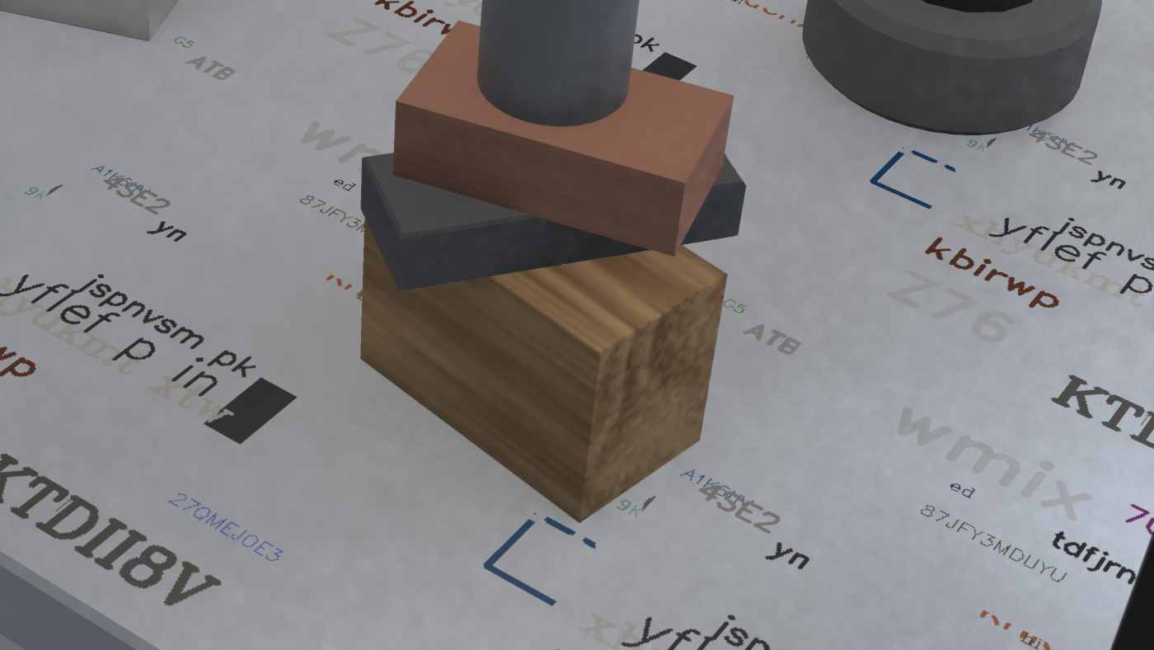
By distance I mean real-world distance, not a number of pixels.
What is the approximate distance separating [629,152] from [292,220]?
0.153m

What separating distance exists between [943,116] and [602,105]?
0.199 metres

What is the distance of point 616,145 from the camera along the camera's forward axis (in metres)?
0.506

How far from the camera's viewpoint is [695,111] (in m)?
0.519

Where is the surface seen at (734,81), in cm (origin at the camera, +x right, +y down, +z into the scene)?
(4.9, -7.6, 69.9)

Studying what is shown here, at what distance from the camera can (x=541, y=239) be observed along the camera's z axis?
52.4 centimetres

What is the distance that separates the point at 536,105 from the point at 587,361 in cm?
6.0

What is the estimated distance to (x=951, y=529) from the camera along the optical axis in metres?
0.555

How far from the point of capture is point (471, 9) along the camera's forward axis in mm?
717

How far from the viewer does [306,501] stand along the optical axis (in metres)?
0.543

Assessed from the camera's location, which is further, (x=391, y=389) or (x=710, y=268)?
(x=391, y=389)

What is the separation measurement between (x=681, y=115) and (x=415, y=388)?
0.107 meters

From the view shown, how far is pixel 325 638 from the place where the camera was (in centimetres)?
51.1

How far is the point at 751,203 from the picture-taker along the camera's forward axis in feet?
2.135

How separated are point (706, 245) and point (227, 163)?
0.460 feet

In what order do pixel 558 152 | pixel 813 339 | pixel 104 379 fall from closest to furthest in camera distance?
1. pixel 558 152
2. pixel 104 379
3. pixel 813 339

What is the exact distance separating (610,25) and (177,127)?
0.202m

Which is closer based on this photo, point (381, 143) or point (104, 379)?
point (104, 379)

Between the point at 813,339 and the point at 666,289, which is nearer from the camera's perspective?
the point at 666,289

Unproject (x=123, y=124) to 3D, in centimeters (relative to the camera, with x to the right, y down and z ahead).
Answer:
(-13.3, -5.9, 65.4)

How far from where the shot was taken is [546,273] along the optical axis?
0.530 metres

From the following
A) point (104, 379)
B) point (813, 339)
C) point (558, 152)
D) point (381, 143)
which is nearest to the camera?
point (558, 152)

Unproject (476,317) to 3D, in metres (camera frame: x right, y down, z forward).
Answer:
(-0.024, -0.002, 0.538)
